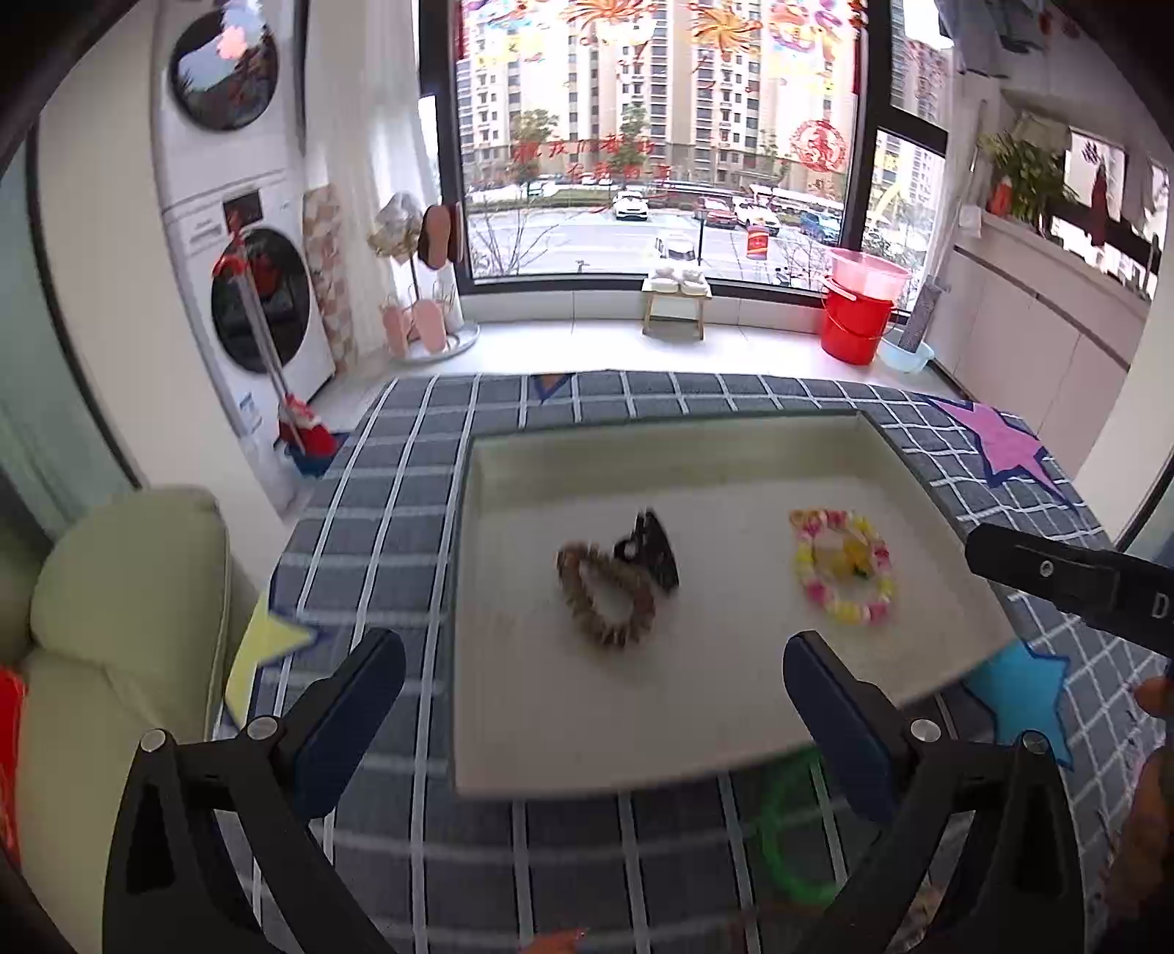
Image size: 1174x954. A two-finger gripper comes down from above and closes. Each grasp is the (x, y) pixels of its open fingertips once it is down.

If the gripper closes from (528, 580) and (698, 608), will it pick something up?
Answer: Yes

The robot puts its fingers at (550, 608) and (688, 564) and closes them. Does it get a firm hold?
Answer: Yes

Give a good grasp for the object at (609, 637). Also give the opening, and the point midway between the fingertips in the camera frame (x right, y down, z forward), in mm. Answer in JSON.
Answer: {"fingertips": [[536, 582], [695, 596]], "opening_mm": 80, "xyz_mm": [12, 44, 222]}

